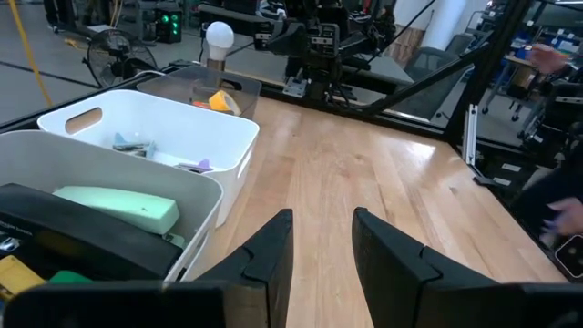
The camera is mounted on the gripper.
farther item, point (516, 115) vs point (380, 182) - Point (516, 115)
distance point (271, 35) to point (210, 89) - 15.1 centimetres
camera proximity point (317, 214) vs point (210, 89) - Point (317, 214)
point (271, 35) z-depth - 53.7 centimetres
depth to point (318, 169) - 47.8 centimetres
